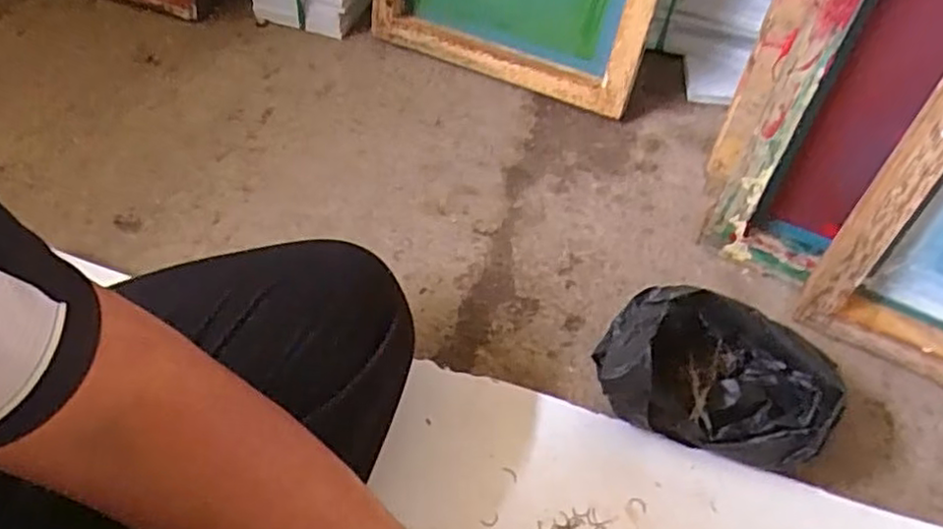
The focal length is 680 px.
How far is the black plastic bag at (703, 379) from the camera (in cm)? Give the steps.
Endpoints: (605, 332), (838, 421)
True size ≈ 22.4 cm
Size in pixels = √((838 - 605)² + (421 - 332)²) = 249 px
Distance = focal length · true size / size in pixels = 680 · 22.4 / 249 = 61.2 cm
